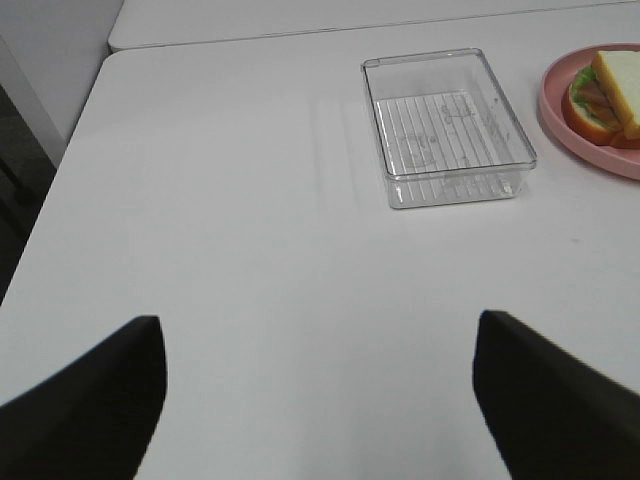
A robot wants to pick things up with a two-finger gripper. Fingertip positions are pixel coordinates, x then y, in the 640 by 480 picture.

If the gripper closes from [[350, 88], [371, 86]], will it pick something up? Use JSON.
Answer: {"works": false, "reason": "finger_hits_object"}

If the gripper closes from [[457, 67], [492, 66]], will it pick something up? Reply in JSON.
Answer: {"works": false, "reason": "slips"}

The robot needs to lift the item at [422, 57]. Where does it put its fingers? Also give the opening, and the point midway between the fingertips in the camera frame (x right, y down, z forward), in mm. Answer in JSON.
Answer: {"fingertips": [[472, 127], [521, 119]], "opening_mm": 52, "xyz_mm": [185, -98, 513]}

